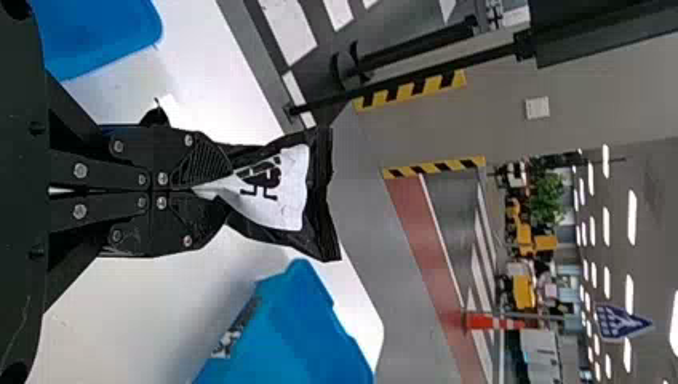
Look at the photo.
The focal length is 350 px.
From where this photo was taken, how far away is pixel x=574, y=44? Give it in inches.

52.2

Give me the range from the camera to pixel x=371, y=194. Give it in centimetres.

267.2

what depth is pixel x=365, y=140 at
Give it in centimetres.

266.4

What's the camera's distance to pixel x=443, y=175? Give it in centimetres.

465.5

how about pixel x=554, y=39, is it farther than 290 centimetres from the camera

no

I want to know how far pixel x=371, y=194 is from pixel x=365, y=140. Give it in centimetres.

42.1

